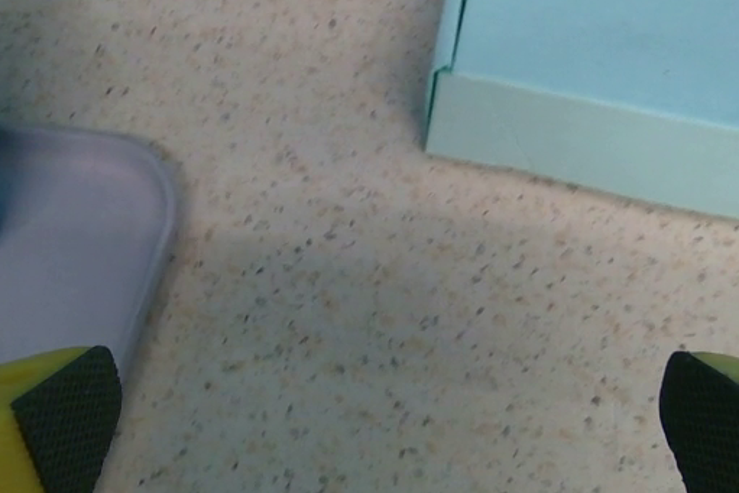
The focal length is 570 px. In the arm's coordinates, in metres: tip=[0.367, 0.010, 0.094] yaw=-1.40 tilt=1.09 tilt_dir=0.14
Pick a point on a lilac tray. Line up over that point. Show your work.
Lilac tray: pixel (57, 247)
Going straight down, the gripper lands at: (372, 460)
Gap right in the picture ≈ -0.107 m
Gap up in the picture ≈ 0.059 m
Picture right, in the arm's axes = (cos(yaw), sin(yaw)) = (cos(-1.40), sin(-1.40)) = (0.170, -0.985)
Picture up, in the arm's axes = (-sin(yaw), cos(yaw)) = (0.985, 0.170)
Move = gap right × picture right + gap up × picture up = -0.107 × (0.170, -0.985) + 0.059 × (0.985, 0.170) = (0.040, 0.115) m
Target = tip + move = (0.367, 0.010) + (0.040, 0.115) = (0.407, 0.125) m
Length of the move = √(0.040² + 0.115²) = 0.122 m
Lined up already (within 0.02 m)? 0.122 ≥ 0.02, so no
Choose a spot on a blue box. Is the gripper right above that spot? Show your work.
Blue box: pixel (642, 88)
Going straight down, the gripper lands at: (372, 460)
Gap right in the picture ≈ 0.086 m
Gap up in the picture ≈ 0.107 m
Picture right, in the arm's axes = (cos(yaw), sin(yaw)) = (cos(-1.40), sin(-1.40)) = (0.170, -0.985)
Picture up, in the arm's axes = (-sin(yaw), cos(yaw)) = (0.985, 0.170)
Move = gap right × picture right + gap up × picture up = 0.086 × (0.170, -0.985) + 0.107 × (0.985, 0.170) = (0.120, -0.067) m
Target = tip + move = (0.367, 0.010) + (0.120, -0.067) = (0.487, -0.057) m
Length of the move = √(0.120² + (-0.067)²) = 0.137 m
Lined up (within 0.02 m)? 0.137 ≥ 0.02, so no
